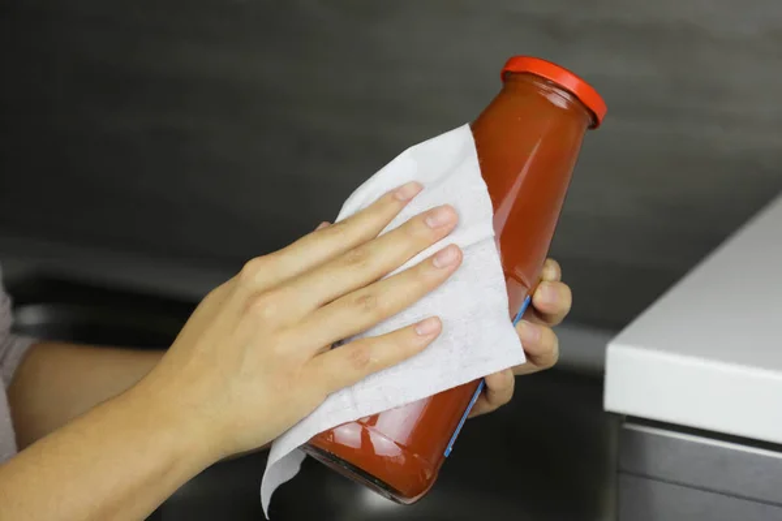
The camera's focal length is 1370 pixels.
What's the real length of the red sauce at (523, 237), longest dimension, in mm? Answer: 199 millimetres
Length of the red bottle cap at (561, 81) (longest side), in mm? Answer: 47 millimetres
